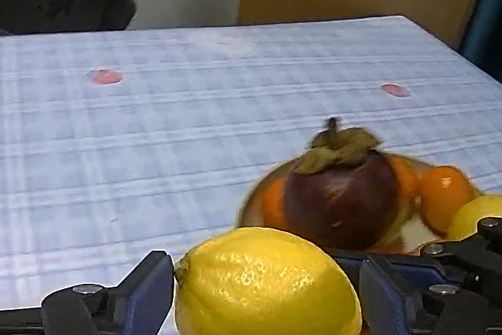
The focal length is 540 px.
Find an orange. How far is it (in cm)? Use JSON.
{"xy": [445, 189], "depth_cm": 32.6}
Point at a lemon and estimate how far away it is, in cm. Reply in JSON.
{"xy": [261, 296], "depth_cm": 13.6}
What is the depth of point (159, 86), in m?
0.432
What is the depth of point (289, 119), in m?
0.427
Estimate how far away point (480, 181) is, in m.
0.407
